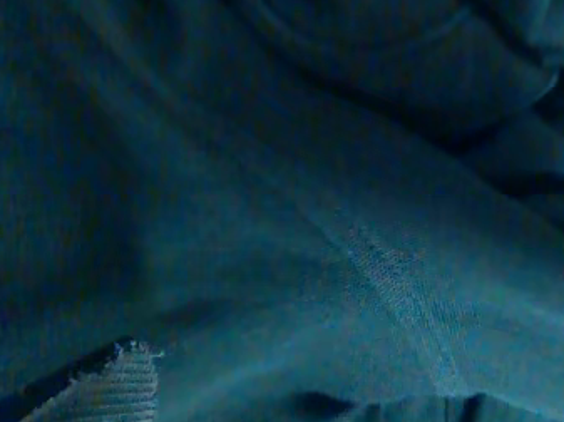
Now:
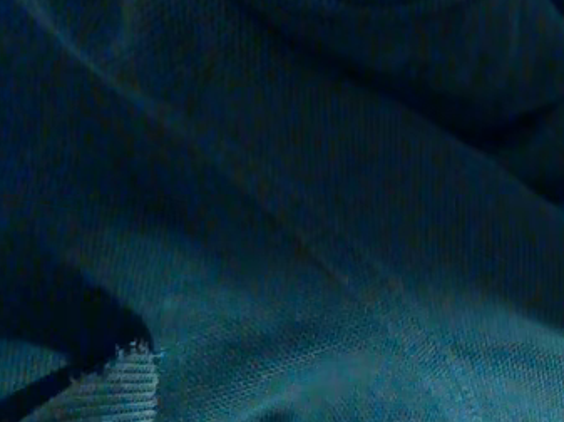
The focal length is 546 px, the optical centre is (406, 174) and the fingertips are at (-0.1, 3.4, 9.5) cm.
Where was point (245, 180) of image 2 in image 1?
[270, 173]
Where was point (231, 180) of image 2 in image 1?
[260, 174]
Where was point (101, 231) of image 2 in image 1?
[156, 220]
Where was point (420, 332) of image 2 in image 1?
[408, 298]
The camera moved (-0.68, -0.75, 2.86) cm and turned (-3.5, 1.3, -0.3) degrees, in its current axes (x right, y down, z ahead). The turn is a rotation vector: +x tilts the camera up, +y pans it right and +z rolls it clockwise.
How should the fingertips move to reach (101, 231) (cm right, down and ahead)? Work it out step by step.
In image 1: (156, 220)
Lens distortion: small
With the camera's turn undone = (156, 220) rotated by (3.5, -1.3, 0.3) degrees = (142, 186)
Parallax in y = 186 − 231 = -45 px
Pixels from centre = 186 − 174 = 12 px
Depth = (focal length × move down − pixels from centre × move ahead) / parallax = (546 × (-0.75) − 12 × 2.86) / (-45) = (-409.5 − 34.32) / (-45) = -443.82 / (-45) = 9.9 cm
Right of the camera = (x − centre x) × depth / focal length = (101 − 406) × 9.9 / 546 = -5.5 cm
Down from the camera = (y − centre y) × depth / focal length = (231 − 174) × 9.9 / 546 = 1.0 cm
Offset = (right, down, depth) − fingertips = (-5.5, 1.0, 9.9) − (-0.1, 3.4, 9.5) = (-5.4, -2.4, 0.4) cm
Between the fingers? no
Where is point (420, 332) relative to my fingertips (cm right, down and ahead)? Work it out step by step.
In image 1: (408, 298)
Lens distortion: small
With the camera's turn undone = (408, 298) rotated by (3.5, -1.3, 0.3) degrees = (395, 263)
Parallax in y = 263 − 332 = -69 px
Pixels from centre = 263 − 174 = 89 px
Depth = (focal length × move down − pixels from centre × move ahead) / parallax = (546 × (-0.75) − 89 × 2.86) / (-69) = (-409.5 − 254.54) / (-69) = -664.04 / (-69) = 9.6 cm
Right of the camera = (x − centre x) × depth / focal length = (420 − 406) × 9.6 / 546 = 0.2 cm
Down from the camera = (y − centre y) × depth / focal length = (332 − 174) × 9.6 / 546 = 2.8 cm
Offset = (right, down, depth) − fingertips = (0.2, 2.8, 9.6) − (-0.1, 3.4, 9.5) = (0.3, -0.6, 0.1) cm
Between the fingers? yes
